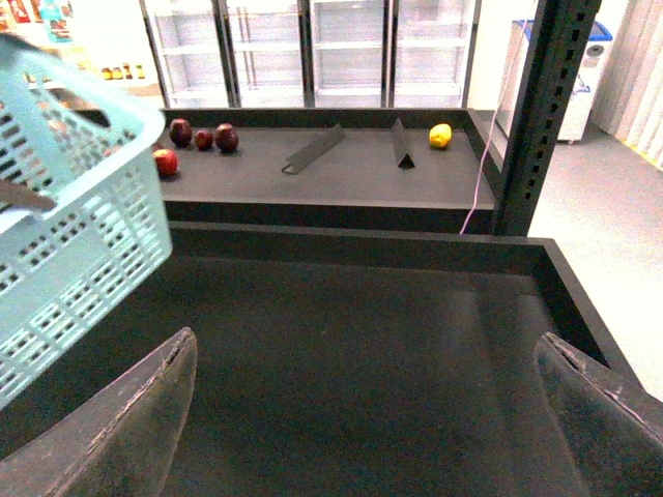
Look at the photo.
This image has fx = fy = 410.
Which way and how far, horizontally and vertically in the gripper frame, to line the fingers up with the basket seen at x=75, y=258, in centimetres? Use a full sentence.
The sideways and vertical offset from the gripper's axis to the basket seen at x=75, y=258 is 23.4 centimetres to the left and 11.4 centimetres down.
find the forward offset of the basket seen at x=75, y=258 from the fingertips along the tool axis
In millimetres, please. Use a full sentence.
The along-axis distance from the fingertips to the basket seen at x=75, y=258 works out to 233 millimetres.
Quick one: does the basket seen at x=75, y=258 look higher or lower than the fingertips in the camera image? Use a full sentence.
In the camera image, the basket seen at x=75, y=258 appears higher than the fingertips.
